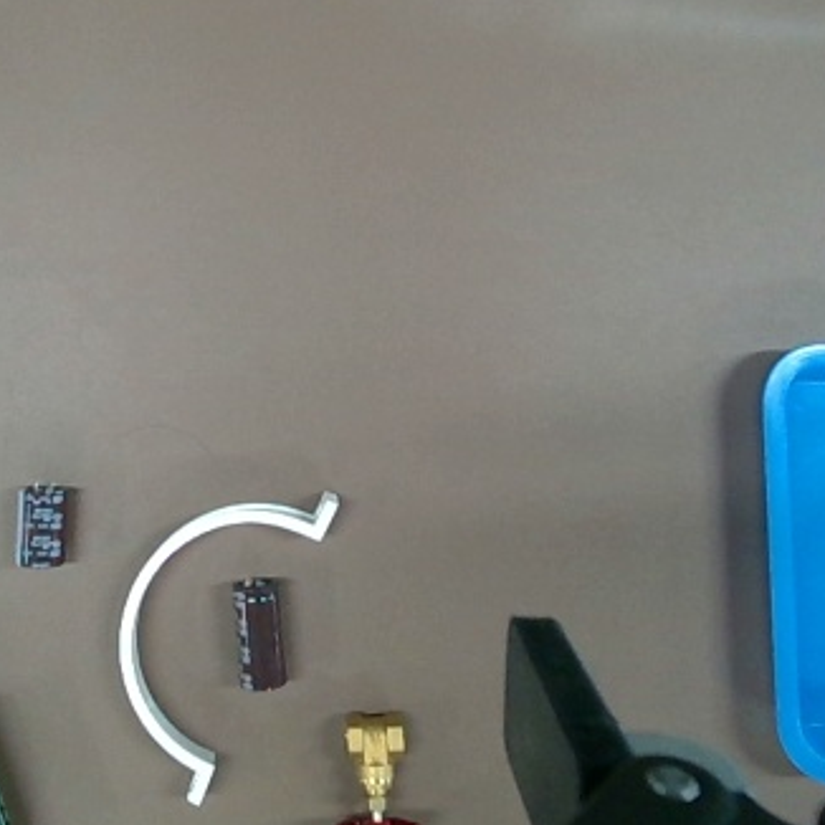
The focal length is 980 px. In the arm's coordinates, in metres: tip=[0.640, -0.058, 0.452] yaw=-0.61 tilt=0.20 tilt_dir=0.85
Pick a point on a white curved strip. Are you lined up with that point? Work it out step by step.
White curved strip: at (246, 514)
Where the gripper would land: (249, 481)
Offset right in the picture ≈ -0.002 m
Offset up in the picture ≈ -0.018 m
Picture right, in the arm's axes = (cos(yaw), sin(yaw)) = (cos(-0.61), sin(-0.61)) = (0.820, -0.573)
Picture up, in the arm's axes = (-sin(yaw), cos(yaw)) = (0.573, 0.820)
Move = offset right × picture right + offset up × picture up = -0.002 × (0.820, -0.573) + (-0.018) × (0.573, 0.820) = (-0.012, -0.014) m
Target = tip + move = (0.640, -0.058) + (-0.012, -0.014) = (0.628, -0.072) m
Length of the move = √((-0.012)² + (-0.014)²) = 0.018 m
Lined up (within 0.02 m)? 0.018 < 0.02, so yes
